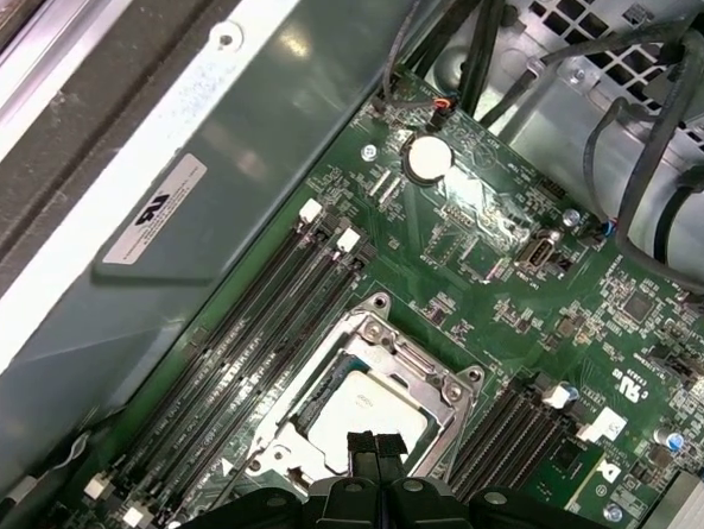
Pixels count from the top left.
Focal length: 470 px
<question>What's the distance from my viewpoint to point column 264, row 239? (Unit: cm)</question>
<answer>~21.6 cm.</answer>
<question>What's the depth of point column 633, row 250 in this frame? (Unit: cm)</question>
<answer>~21.4 cm.</answer>
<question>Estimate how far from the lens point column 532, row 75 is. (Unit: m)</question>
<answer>~0.240 m.</answer>
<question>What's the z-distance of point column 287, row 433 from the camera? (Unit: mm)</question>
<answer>~207 mm.</answer>
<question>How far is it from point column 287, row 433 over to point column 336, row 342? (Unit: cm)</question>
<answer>~4.5 cm.</answer>
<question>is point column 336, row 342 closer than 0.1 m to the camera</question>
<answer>No.</answer>
